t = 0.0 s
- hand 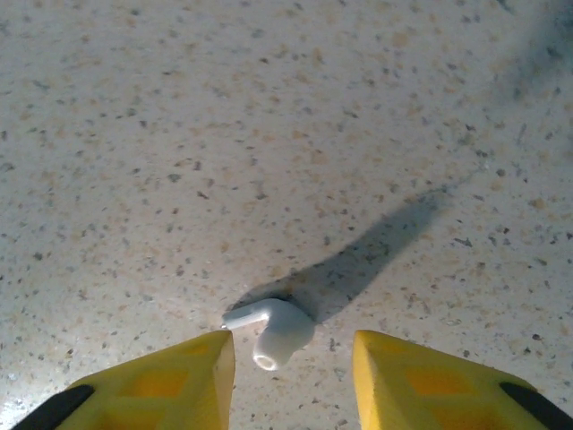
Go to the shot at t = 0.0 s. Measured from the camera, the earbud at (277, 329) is 4.5 in away.
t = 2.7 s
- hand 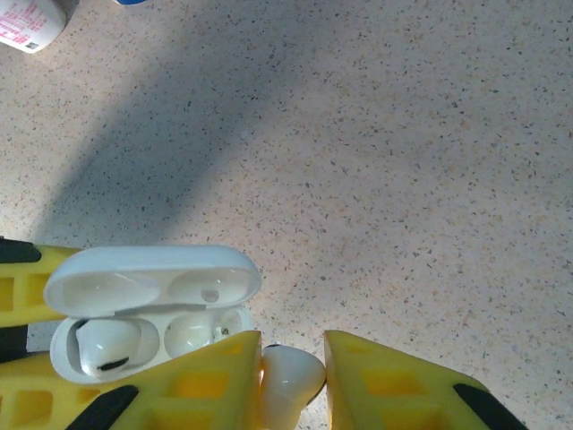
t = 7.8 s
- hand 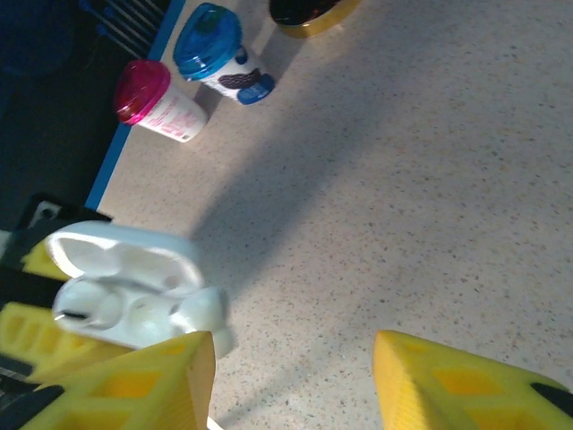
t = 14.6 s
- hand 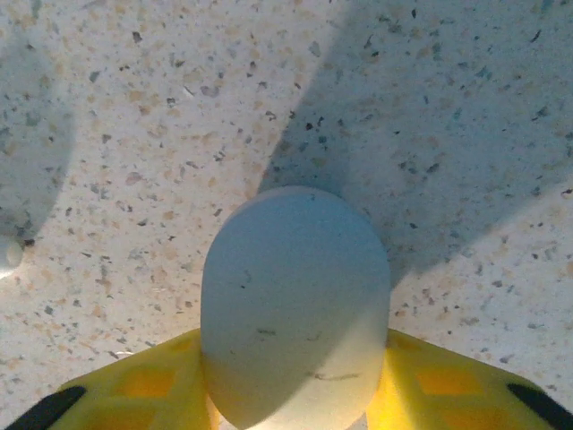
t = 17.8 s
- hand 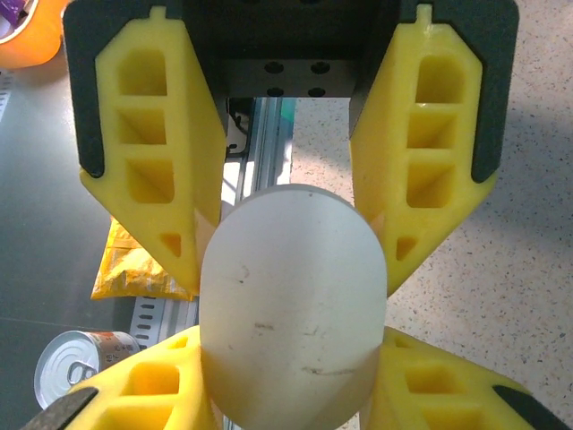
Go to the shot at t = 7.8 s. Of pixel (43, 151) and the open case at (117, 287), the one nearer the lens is the open case at (117, 287).
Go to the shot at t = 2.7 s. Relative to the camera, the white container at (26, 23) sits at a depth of 13.4 in.
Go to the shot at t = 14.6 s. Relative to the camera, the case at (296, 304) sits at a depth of 2.7 in.
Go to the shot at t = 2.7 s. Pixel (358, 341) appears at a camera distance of 3.2 in.
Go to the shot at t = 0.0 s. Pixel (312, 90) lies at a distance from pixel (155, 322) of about 4.1 in.
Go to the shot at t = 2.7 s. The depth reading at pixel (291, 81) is 11.6 in.
